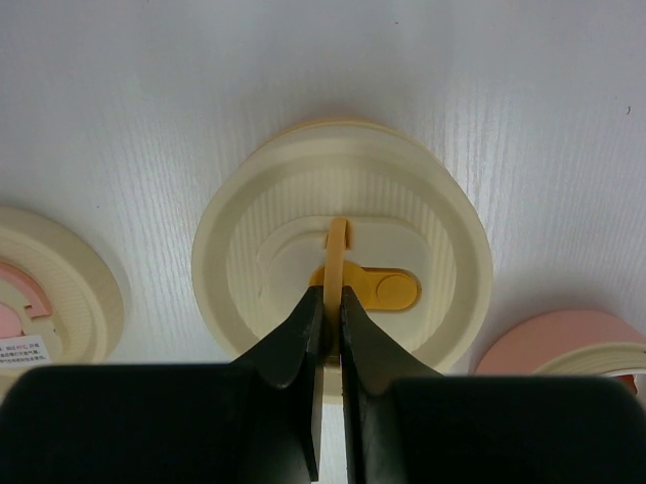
I'd like to know which is nearer the camera: the spot at pixel (111, 294) or the spot at pixel (357, 148).

The spot at pixel (357, 148).

Say the depth of the spot at pixel (544, 15). Say it as you would aloud.

Seven inches.

the camera and the spot at pixel (68, 270) less than 4 inches apart? True or false?

False.

What's the straight distance from the spot at pixel (357, 148) over to the spot at pixel (95, 42)? Say it as you would aloud.

Five inches.

How far into the scene is the spot at pixel (549, 56), counting from the camera? Say it as you would aloud.

Seven inches.

